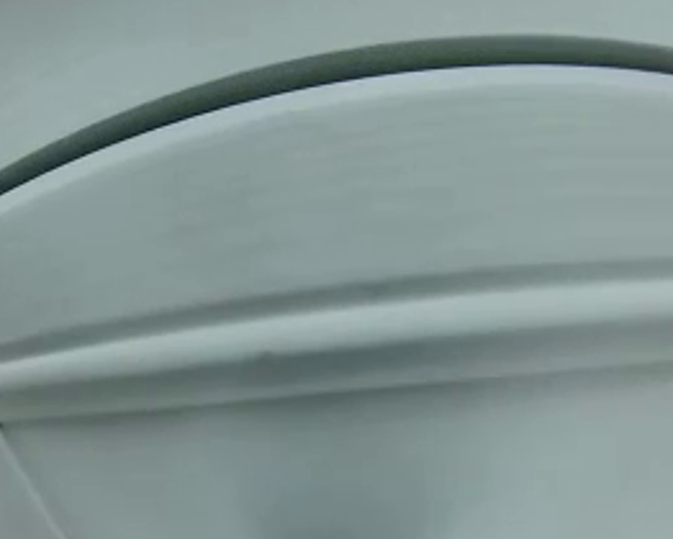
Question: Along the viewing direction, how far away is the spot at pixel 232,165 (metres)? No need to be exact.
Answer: Around 0.07 metres.

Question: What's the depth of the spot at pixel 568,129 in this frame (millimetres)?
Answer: Around 60 millimetres.

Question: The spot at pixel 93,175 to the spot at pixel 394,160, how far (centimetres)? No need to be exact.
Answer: Around 6 centimetres.

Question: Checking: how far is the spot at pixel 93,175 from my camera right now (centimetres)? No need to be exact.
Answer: Around 7 centimetres.

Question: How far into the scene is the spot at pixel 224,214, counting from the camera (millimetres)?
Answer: Around 71 millimetres.

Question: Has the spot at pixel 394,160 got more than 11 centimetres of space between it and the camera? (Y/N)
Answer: N.

